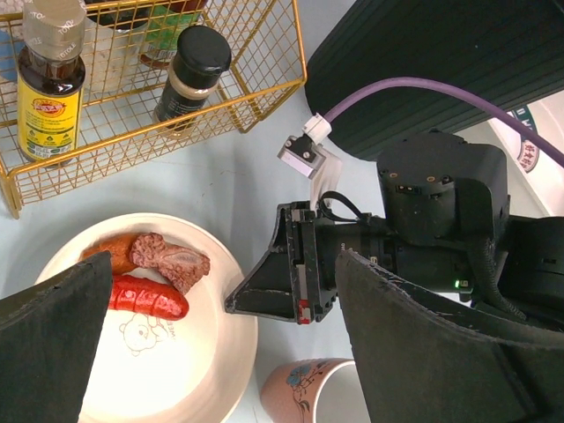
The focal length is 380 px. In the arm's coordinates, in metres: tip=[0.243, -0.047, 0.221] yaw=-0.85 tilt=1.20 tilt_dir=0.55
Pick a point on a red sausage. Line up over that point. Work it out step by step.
Red sausage: at (140, 295)
Going straight down, the gripper lands at: (136, 296)
Gap right in the picture ≈ 0.003 m
Gap up in the picture ≈ 0.001 m
Picture right, in the arm's axes = (cos(yaw), sin(yaw)) = (cos(-0.85), sin(-0.85)) = (0.660, -0.751)
Picture up, in the arm's axes = (-sin(yaw), cos(yaw)) = (0.751, 0.660)
Move = gap right × picture right + gap up × picture up = 0.003 × (0.660, -0.751) + 0.001 × (0.751, 0.660) = (0.003, -0.002) m
Target = tip + move = (0.243, -0.047) + (0.003, -0.002) = (0.246, -0.049) m
Distance to move = √(0.003² + (-0.002)²) = 0.004 m
Lined up already (within 0.02 m)? 0.004 < 0.02, so yes
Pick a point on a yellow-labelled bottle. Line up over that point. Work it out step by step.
Yellow-labelled bottle: at (49, 61)
Going straight down, the gripper lands at: (136, 296)
Gap right in the picture ≈ -0.077 m
Gap up in the picture ≈ 0.110 m
Picture right, in the arm's axes = (cos(yaw), sin(yaw)) = (cos(-0.85), sin(-0.85)) = (0.660, -0.751)
Picture up, in the arm's axes = (-sin(yaw), cos(yaw)) = (0.751, 0.660)
Move = gap right × picture right + gap up × picture up = -0.077 × (0.660, -0.751) + 0.110 × (0.751, 0.660) = (0.032, 0.130) m
Target = tip + move = (0.243, -0.047) + (0.032, 0.130) = (0.275, 0.083) m
Distance to move = √(0.032² + 0.130²) = 0.134 m
Lined up already (within 0.02 m)? 0.134 ≥ 0.02, so no
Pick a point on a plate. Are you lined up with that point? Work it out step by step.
Plate: at (171, 366)
Going straight down, the gripper lands at: (136, 296)
Gap right in the picture ≈ 0.039 m
Gap up in the picture ≈ -0.058 m
Picture right, in the arm's axes = (cos(yaw), sin(yaw)) = (cos(-0.85), sin(-0.85)) = (0.660, -0.751)
Picture up, in the arm's axes = (-sin(yaw), cos(yaw)) = (0.751, 0.660)
Move = gap right × picture right + gap up × picture up = 0.039 × (0.660, -0.751) + (-0.058) × (0.751, 0.660) = (-0.018, -0.068) m
Target = tip + move = (0.243, -0.047) + (-0.018, -0.068) = (0.225, -0.115) m
Distance to move = √((-0.018)² + (-0.068)²) = 0.070 m
Lined up (within 0.02 m)? 0.070 ≥ 0.02, so no
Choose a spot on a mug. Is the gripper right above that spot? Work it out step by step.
Mug: at (311, 391)
Going straight down, the gripper lands at: (136, 296)
Gap right in the picture ≈ 0.124 m
Gap up in the picture ≈ -0.073 m
Picture right, in the arm's axes = (cos(yaw), sin(yaw)) = (cos(-0.85), sin(-0.85)) = (0.660, -0.751)
Picture up, in the arm's axes = (-sin(yaw), cos(yaw)) = (0.751, 0.660)
Move = gap right × picture right + gap up × picture up = 0.124 × (0.660, -0.751) + (-0.073) × (0.751, 0.660) = (0.027, -0.141) m
Target = tip + move = (0.243, -0.047) + (0.027, -0.141) = (0.270, -0.188) m
Distance to move = √(0.027² + (-0.141)²) = 0.144 m
Lined up (within 0.02 m)? 0.144 ≥ 0.02, so no
